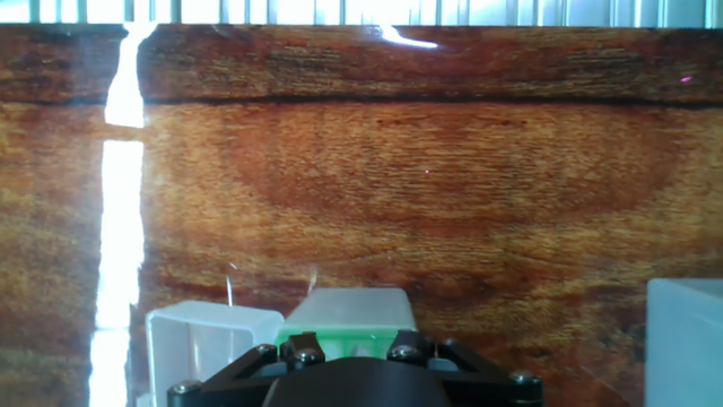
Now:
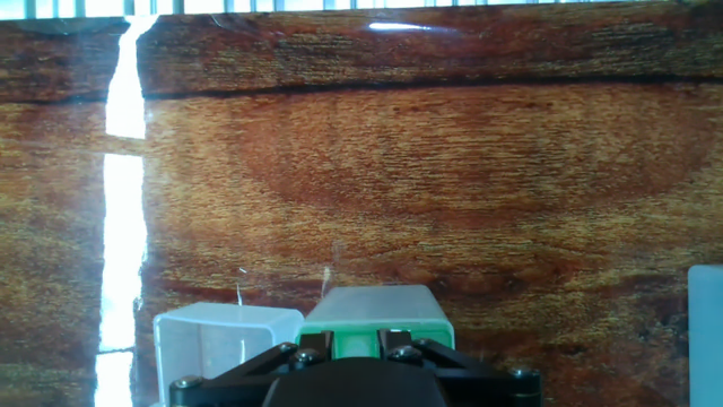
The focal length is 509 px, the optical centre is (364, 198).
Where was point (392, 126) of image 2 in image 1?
[375, 137]
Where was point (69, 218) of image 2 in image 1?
[69, 214]
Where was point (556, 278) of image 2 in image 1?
[524, 286]
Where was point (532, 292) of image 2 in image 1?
[502, 298]
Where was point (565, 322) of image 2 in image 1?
[532, 327]
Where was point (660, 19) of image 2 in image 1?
[632, 45]
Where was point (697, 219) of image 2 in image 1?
[659, 235]
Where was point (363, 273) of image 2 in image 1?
[344, 275]
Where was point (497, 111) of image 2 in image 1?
[474, 127]
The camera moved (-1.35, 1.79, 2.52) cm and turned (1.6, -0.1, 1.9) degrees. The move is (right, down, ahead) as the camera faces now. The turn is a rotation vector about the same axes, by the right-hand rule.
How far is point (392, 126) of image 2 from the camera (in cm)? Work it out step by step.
In image 1: (375, 137)
Lens distortion: small
With the camera's turn undone = (375, 137) rotated by (-1.6, 0.1, -1.9) degrees = (374, 151)
Disparity in y = 151 - 126 = 25 px
Pixels from centre = 151 - 198 = -47 px
Depth = (focal length * move down - pixels from centre * move ahead) / disparity = (509 * 1.79 - (-47) * 2.52) / 25 = (911.11 - (-118.44)) / 25 = 1029.55 / 25 = 41.2 cm
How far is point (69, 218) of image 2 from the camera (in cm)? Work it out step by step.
In image 1: (69, 214)
Lens distortion: small
With the camera's turn undone = (69, 214) rotated by (-1.6, 0.1, -1.9) degrees = (71, 238)
Disparity in y = 238 - 218 = 20 px
Pixels from centre = 238 - 198 = 40 px
Depth = (focal length * move down - pixels from centre * move ahead) / disparity = (509 * 1.79 - 40 * 2.52) / 20 = (911.11 - 100.8) / 20 = 810.31 / 20 = 40.5 cm
